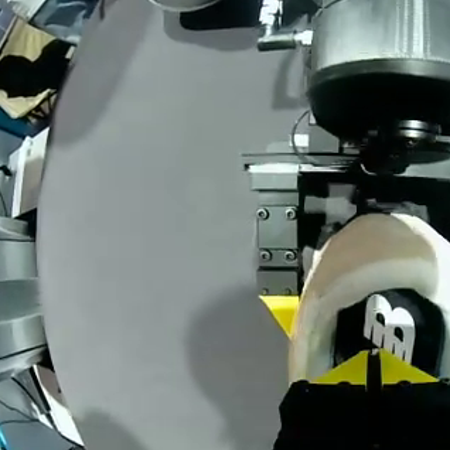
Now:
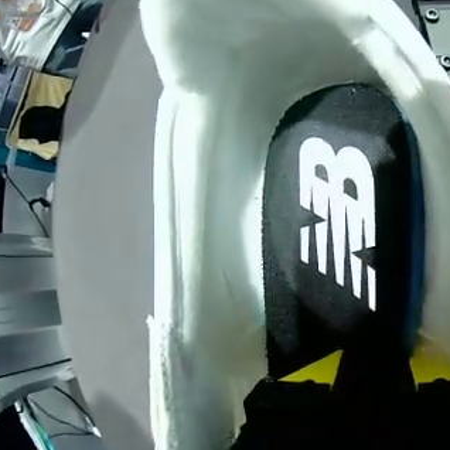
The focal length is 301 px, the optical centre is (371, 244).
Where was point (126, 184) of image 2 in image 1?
[143, 237]
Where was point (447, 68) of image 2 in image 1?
out of view
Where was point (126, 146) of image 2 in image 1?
[141, 194]
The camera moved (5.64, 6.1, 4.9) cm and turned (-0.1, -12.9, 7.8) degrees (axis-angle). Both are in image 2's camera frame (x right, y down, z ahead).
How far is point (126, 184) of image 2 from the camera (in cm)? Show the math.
In image 1: (143, 237)
Lens distortion: too large to triangulate
Depth by eye ~ 16.9 cm
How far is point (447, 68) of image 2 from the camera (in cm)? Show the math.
In image 1: out of view, so can't triangulate
Depth by eye ~ 9.0 cm
